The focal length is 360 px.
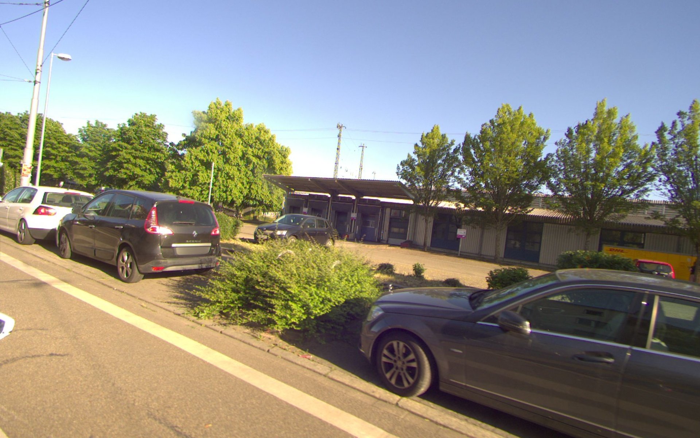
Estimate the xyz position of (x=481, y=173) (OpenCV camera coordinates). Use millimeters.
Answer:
(9225, -3759, 25593)

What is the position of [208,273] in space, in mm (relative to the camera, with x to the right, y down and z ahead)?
(-3080, 928, 7749)

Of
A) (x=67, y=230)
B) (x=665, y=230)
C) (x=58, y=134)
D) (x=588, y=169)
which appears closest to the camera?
(x=67, y=230)

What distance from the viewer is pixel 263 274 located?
539 cm

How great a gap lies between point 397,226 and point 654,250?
1831 cm

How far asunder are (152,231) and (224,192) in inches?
1483

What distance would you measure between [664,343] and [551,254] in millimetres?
25876

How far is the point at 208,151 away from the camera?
41.7m

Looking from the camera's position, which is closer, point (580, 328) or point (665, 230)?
point (580, 328)

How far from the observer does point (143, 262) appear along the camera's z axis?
6323 millimetres

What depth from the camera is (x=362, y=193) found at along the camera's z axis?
34.8 metres

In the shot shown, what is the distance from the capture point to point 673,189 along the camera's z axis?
2058 centimetres

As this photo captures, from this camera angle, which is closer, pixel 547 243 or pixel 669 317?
pixel 669 317

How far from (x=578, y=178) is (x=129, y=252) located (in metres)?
22.4

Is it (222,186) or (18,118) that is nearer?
(222,186)

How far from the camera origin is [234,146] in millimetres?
41502

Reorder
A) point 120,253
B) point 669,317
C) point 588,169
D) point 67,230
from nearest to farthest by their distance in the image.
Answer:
point 669,317
point 120,253
point 67,230
point 588,169

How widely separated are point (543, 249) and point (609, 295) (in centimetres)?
2686

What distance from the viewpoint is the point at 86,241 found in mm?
7307

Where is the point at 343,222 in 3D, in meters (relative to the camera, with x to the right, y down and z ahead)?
(-0.77, -0.63, 36.58)

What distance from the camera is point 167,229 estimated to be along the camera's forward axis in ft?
21.3

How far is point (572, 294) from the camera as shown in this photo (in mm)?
2978

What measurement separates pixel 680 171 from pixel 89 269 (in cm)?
2789
